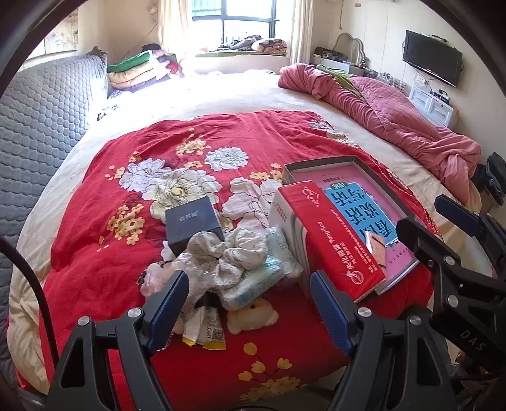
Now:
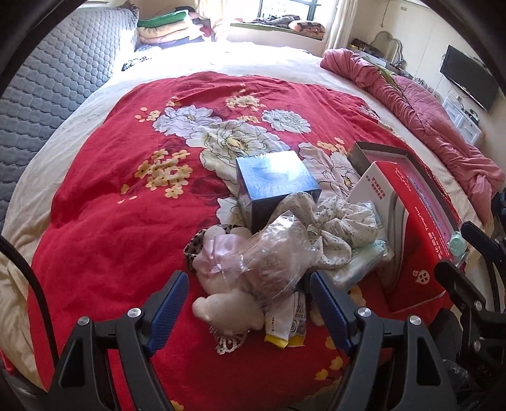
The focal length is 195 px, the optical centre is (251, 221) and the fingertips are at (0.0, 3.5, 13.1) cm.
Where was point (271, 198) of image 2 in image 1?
[182, 240]
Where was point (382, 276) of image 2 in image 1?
[303, 289]
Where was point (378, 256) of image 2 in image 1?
[274, 275]
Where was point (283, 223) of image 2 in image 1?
[181, 258]
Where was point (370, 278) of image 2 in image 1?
[291, 292]
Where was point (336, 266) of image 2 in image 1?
[225, 286]
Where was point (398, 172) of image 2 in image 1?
[308, 191]
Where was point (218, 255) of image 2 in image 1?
[152, 283]
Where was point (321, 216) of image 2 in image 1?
[217, 248]
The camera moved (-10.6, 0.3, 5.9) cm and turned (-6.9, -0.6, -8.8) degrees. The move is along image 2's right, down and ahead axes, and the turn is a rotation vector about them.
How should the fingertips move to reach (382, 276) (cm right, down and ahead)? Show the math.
Match in image 1: (303, 289)
Lens distortion: too large to triangulate
Depth by eye ~ 19.9 cm
Right of the camera ~ 16.7 cm
Down from the camera ~ 7.1 cm
From the fingertips = (right, down, depth) - fingertips = (16.7, 7.1, 19.9) - (0.0, 3.5, 13.1) = (16.7, 3.6, 6.8) cm
Between the fingers? no
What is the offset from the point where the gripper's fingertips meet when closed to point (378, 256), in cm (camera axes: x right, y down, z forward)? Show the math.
Match in image 1: (274, 275)
Lens distortion: too large to triangulate
Depth by eye ~ 16.0 cm
Right of the camera ~ 12.6 cm
Down from the camera ~ 3.5 cm
From the fingertips = (right, down, depth) - fingertips = (12.6, 3.5, 16.0) - (0.0, 3.5, 13.1) = (12.6, 0.0, 2.9) cm
Between the fingers? no
